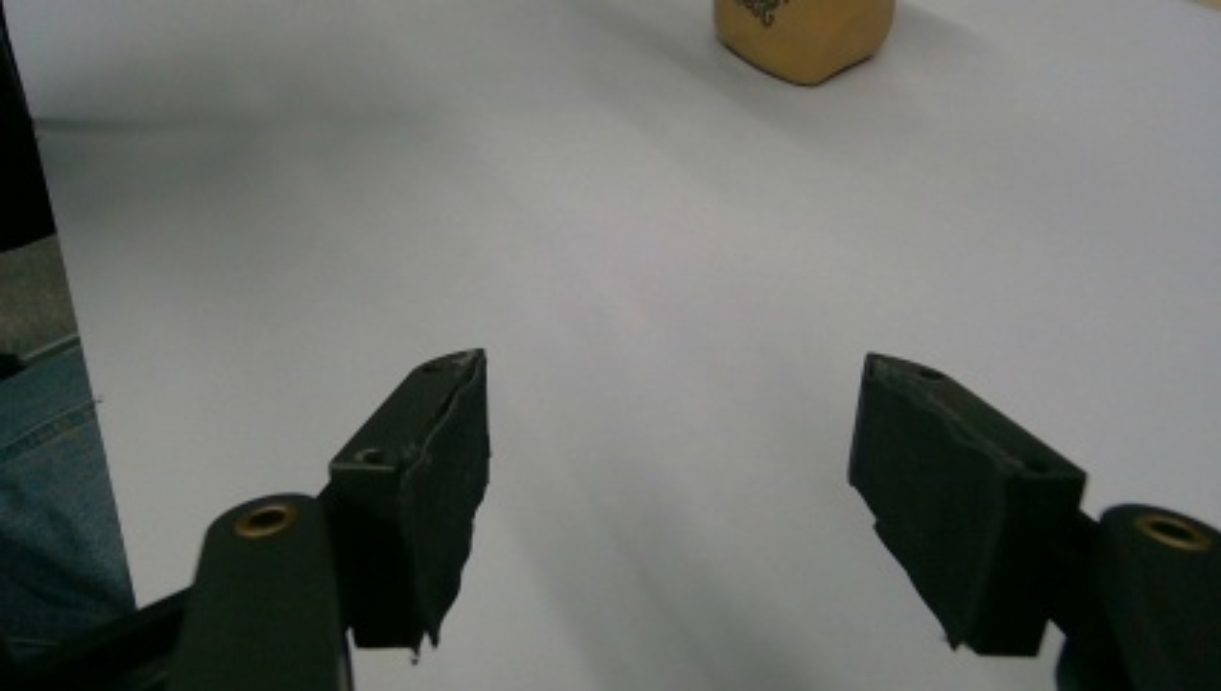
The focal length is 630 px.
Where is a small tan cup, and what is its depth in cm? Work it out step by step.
Location: (802, 38)
Edges: (724, 43), (882, 43)
Size in the image = 882 - 724 = 158 px
Real size ≈ 7.2 cm
Depth = focal length · real size / size in the image = 630 · 7.2 / 158 = 28.7 cm
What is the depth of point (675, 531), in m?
0.176
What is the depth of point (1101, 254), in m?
0.217
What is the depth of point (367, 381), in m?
0.217
